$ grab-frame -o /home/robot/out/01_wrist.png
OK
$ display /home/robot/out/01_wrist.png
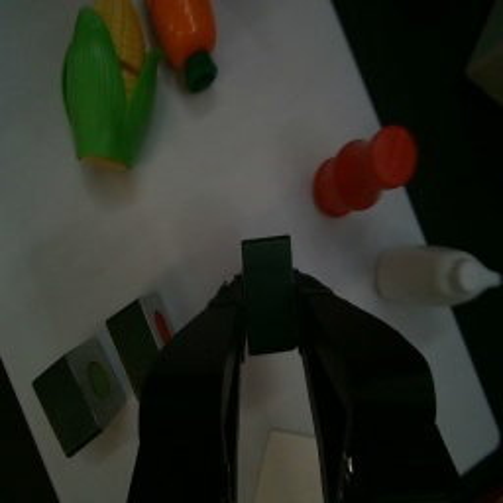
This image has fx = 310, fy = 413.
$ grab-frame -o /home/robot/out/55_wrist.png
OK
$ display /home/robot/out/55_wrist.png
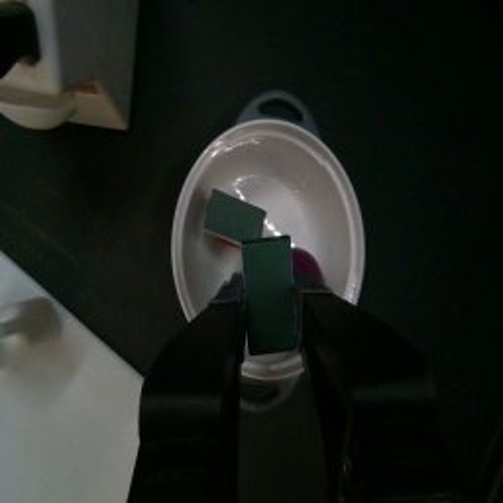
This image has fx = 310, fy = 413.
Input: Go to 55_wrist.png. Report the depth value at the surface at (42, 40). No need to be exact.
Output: 5 inches
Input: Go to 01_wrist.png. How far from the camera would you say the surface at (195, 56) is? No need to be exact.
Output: 7 inches
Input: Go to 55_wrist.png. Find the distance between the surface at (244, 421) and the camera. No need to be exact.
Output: 9 inches
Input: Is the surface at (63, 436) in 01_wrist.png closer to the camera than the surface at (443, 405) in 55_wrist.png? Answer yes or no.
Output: yes
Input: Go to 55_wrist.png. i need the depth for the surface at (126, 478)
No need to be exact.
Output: 8 inches
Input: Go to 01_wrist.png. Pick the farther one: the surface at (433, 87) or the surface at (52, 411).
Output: the surface at (433, 87)
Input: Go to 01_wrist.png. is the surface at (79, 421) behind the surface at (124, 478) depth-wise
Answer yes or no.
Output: no
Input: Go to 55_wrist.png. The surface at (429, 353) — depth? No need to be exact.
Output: 9 inches
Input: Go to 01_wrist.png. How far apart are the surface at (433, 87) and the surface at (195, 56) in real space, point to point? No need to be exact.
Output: 7 inches
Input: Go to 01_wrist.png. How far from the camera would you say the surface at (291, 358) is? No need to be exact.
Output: 8 inches
